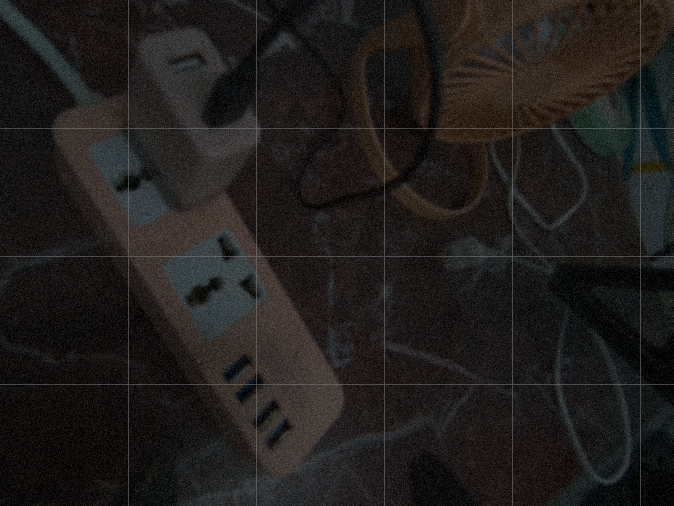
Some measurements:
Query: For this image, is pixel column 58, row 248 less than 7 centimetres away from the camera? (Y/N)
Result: N
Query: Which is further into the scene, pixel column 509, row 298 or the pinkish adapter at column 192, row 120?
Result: It's pixel column 509, row 298.
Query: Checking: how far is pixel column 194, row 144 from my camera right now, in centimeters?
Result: Estimated at 10.2 centimetres.
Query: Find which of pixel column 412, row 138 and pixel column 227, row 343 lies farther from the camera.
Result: The farther one is pixel column 412, row 138.
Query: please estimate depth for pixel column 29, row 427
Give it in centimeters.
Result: Around 11.3 centimetres.
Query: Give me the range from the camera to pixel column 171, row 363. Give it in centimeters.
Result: 14.8 centimetres.
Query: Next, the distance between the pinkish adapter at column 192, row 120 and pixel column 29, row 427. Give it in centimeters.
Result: Estimated: 12.1 centimetres.
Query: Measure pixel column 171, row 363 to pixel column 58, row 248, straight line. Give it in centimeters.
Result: ~6.6 centimetres
